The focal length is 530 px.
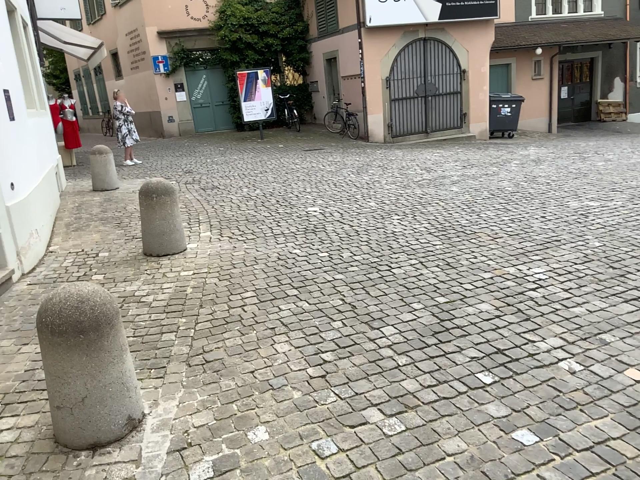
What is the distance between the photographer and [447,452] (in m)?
2.18

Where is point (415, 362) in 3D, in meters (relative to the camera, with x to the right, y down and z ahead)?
(0.55, 0.66, 2.88)

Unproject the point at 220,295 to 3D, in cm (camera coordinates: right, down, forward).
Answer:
(-70, 40, 393)

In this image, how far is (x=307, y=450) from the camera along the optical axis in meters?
2.23

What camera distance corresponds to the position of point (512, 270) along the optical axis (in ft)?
13.8

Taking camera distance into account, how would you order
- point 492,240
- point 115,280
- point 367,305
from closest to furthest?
1. point 367,305
2. point 115,280
3. point 492,240

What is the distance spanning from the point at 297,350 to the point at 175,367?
0.69 meters

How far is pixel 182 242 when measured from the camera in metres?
4.90

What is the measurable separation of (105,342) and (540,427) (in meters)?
1.93

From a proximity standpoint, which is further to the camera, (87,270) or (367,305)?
(87,270)

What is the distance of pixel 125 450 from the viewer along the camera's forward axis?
2311 mm

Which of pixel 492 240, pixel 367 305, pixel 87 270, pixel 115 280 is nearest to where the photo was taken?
pixel 367 305

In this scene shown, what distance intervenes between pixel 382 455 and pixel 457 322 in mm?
1359

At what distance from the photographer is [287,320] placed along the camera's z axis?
3.46 metres

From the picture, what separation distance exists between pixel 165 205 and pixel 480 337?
3.03 m

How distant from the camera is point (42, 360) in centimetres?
236

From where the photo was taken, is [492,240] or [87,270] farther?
[492,240]

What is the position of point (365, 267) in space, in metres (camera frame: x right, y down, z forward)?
(0.42, 0.22, 4.37)

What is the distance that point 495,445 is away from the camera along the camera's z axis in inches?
87.0

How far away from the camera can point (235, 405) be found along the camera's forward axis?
8.42ft

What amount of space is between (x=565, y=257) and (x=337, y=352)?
8.09 feet

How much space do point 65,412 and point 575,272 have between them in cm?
360
